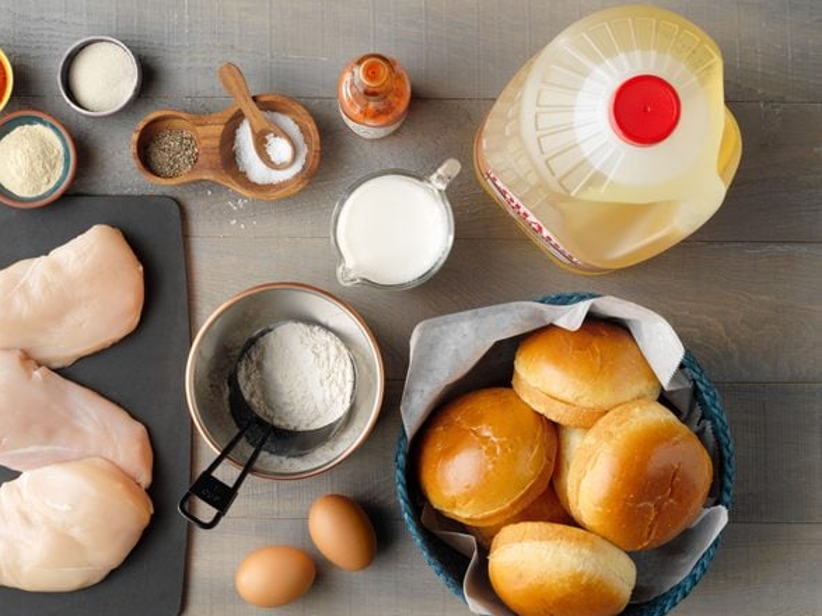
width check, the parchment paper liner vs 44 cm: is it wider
No.
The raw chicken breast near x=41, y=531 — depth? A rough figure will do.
100 cm.
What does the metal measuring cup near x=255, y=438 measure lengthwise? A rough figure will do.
17 cm.
